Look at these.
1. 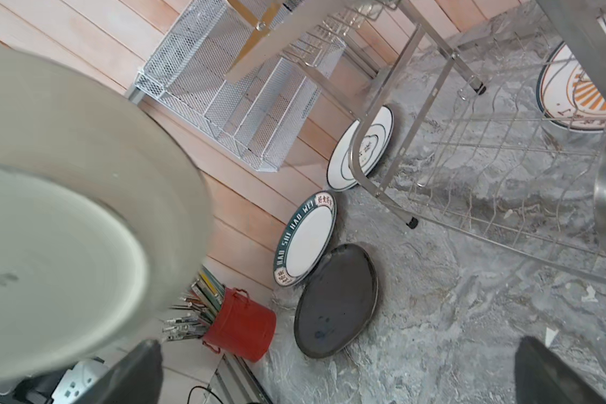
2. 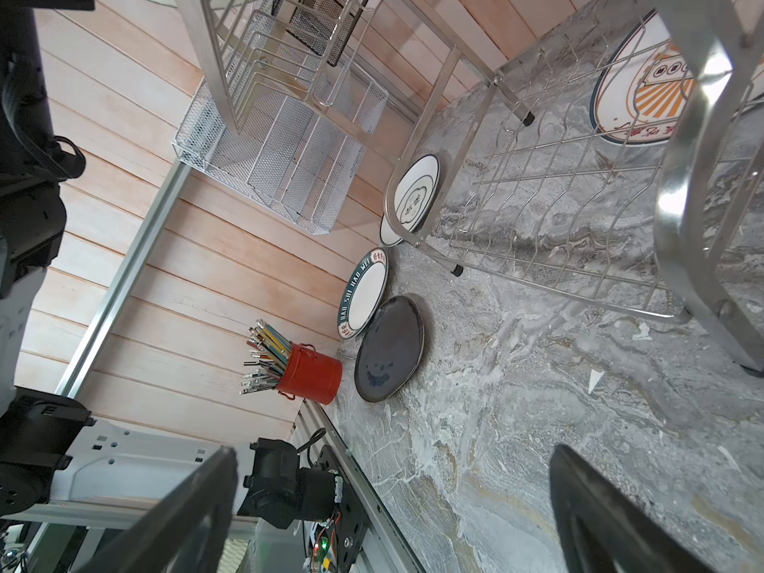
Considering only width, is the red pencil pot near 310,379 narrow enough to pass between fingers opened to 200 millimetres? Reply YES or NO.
YES.
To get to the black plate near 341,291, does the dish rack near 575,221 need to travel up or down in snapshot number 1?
Down.
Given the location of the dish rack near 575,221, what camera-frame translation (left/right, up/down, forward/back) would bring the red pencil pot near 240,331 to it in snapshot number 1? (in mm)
404 millimetres to the right; 235 millimetres up; 288 millimetres back.
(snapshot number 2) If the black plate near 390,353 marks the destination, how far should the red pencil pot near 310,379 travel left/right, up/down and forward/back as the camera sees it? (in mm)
156 millimetres to the right; 70 millimetres up; 109 millimetres back.
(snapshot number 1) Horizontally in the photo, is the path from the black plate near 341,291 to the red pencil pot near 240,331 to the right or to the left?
Left.
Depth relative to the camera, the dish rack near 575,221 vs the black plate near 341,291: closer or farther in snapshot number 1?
Closer.
